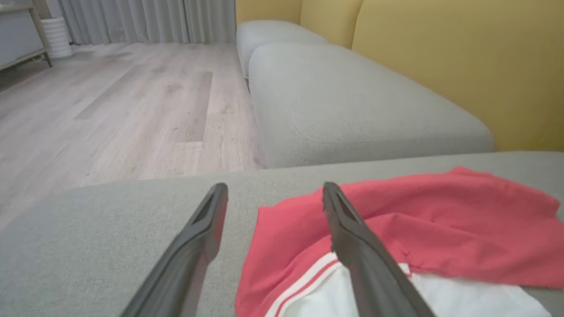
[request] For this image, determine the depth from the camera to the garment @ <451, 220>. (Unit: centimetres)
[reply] 25.7
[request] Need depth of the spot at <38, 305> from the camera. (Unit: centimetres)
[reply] 18.9
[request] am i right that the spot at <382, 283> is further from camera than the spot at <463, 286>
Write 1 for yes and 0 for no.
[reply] 0
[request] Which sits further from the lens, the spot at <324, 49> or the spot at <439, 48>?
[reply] spot at <324, 49>
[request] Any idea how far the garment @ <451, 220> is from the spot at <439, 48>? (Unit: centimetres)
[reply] 84.4
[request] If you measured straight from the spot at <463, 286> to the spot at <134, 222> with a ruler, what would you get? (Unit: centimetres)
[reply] 35.2
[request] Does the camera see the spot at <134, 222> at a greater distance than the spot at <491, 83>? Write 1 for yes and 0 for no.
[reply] 0
